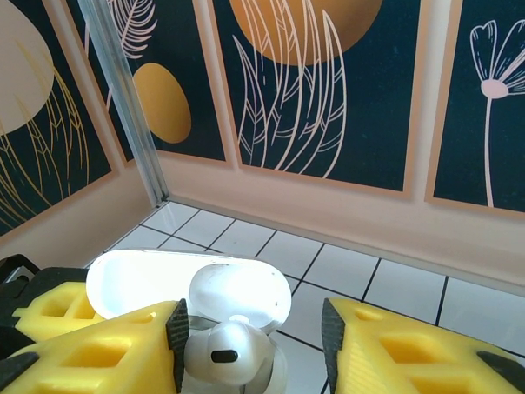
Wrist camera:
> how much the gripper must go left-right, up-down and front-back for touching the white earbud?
left: 0.5 centimetres; down: 0.0 centimetres; back: 1.1 centimetres
